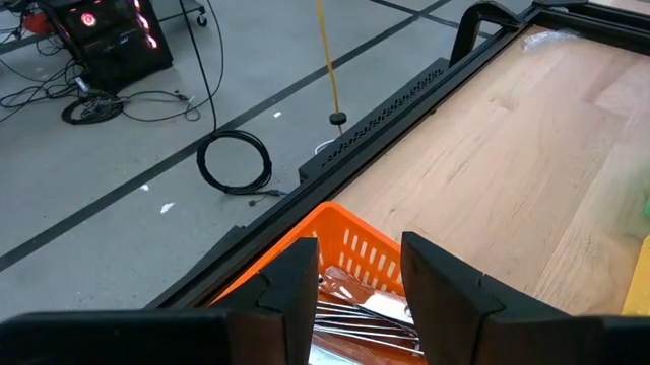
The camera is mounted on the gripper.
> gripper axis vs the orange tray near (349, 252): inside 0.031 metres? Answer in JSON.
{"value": false}
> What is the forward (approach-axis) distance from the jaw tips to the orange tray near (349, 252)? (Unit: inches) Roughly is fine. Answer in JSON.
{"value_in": 4}
